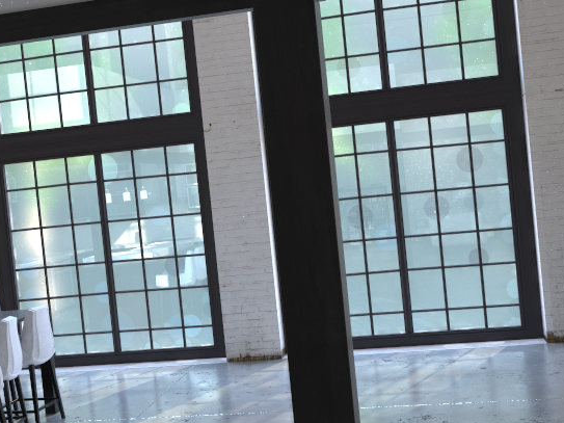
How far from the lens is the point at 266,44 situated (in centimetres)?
237

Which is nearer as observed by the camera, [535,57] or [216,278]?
[535,57]

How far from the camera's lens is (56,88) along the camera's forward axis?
954 centimetres

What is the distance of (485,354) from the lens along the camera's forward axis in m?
8.35

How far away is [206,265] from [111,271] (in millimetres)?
1026

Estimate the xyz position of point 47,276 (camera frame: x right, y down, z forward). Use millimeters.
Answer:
(-2495, 696, 9650)

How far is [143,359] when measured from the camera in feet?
31.1

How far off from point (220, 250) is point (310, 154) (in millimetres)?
6727

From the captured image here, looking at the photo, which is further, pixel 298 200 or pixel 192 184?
pixel 192 184

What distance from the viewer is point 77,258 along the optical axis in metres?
9.59

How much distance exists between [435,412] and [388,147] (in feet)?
10.6

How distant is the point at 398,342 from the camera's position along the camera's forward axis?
9.09m

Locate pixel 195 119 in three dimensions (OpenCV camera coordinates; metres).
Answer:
(-0.87, -0.93, 9.28)

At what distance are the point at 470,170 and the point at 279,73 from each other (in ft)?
22.5

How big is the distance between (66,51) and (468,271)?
465cm

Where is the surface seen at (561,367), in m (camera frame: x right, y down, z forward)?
(2.25, 1.26, 7.61)

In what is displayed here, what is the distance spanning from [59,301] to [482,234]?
4.39 meters

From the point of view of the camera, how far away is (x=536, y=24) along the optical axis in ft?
27.9

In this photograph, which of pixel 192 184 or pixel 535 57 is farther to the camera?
pixel 192 184

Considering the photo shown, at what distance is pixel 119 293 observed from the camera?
376 inches

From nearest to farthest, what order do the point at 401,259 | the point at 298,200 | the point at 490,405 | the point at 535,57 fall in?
the point at 298,200, the point at 490,405, the point at 535,57, the point at 401,259

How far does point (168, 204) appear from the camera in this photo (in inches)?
371

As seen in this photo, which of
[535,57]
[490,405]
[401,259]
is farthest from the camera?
[401,259]
